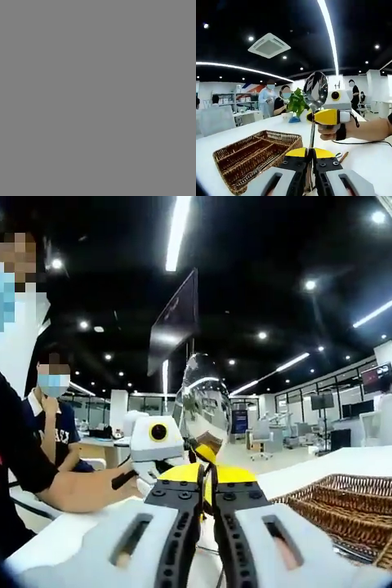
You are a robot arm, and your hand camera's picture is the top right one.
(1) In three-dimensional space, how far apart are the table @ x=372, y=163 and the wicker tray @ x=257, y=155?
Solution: Somewhere around 36.0 cm.
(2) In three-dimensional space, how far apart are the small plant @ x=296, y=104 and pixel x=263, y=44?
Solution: Somewhere around 206.3 cm.
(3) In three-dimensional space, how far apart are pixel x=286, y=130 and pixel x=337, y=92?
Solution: Somewhere around 48.5 cm.
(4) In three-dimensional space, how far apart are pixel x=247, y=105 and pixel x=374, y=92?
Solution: Somewhere around 683.2 cm.
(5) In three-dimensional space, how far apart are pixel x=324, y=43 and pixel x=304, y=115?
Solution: Somewhere around 264.8 cm.
